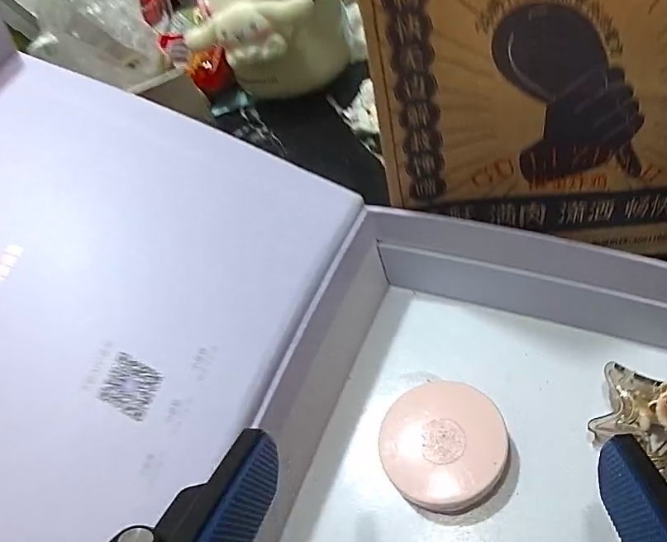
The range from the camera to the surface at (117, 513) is 0.146 meters.
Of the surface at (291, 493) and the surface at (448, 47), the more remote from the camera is the surface at (291, 493).
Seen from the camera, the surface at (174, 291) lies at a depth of 0.182 meters.
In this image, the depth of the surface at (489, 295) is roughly 0.219 meters.
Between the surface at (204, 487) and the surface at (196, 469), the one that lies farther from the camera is the surface at (196, 469).
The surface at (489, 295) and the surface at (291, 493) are 0.122 meters apart.
